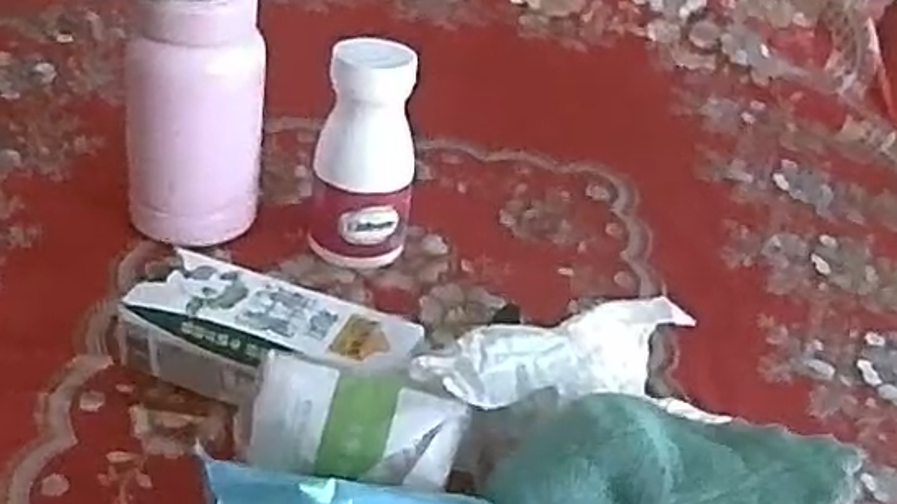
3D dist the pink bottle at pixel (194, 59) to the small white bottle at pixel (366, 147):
0.09 m
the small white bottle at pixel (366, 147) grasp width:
0.05 m
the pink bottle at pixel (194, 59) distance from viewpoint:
0.44 m
